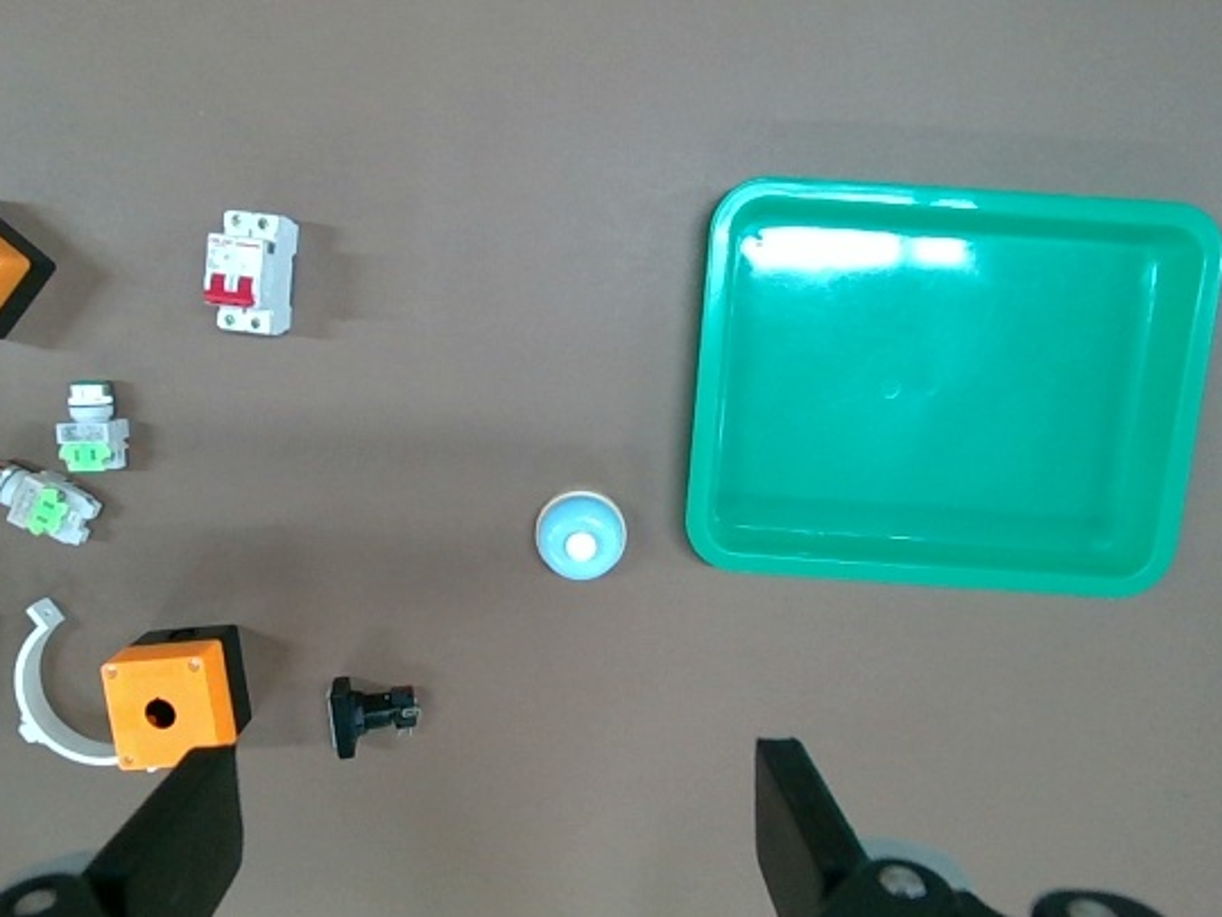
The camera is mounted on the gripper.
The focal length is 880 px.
- Before I do anything, I need to know how wide the green tray is. A rough figure will do. Write numbers in words.
- thirty-three centimetres
- Let me know the depth of the green tray. A rough figure will do. Write numbers in words.
- sixty-one centimetres
